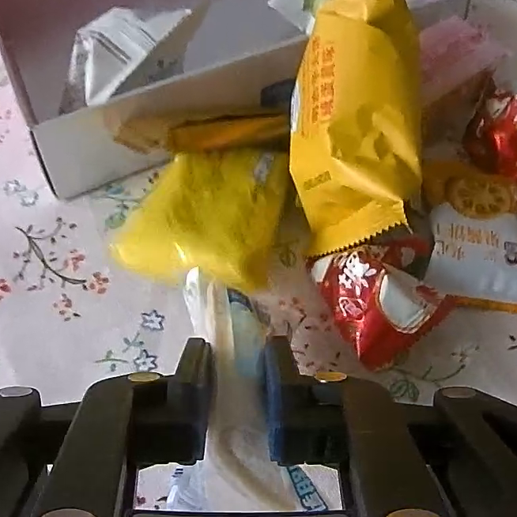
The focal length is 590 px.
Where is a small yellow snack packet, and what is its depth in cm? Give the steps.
Position in the image: (357, 100)
Edges: (294, 101), (420, 101)
Span in pixels = 420 - 294 = 126 px
True span ~ 4.7 cm
Depth = focal length * true span / span in pixels = 590 * 4.7 / 126 = 22.0 cm
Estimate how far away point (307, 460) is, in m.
0.092
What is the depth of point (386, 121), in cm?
20.6
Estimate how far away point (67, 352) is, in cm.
21.9
